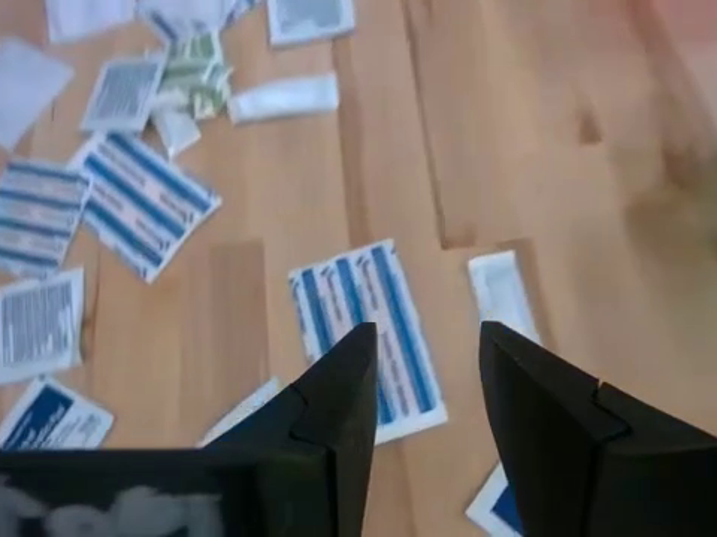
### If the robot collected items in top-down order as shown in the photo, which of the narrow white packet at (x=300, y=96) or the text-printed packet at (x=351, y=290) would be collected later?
The text-printed packet

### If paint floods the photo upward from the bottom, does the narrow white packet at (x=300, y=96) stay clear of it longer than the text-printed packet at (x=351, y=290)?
Yes

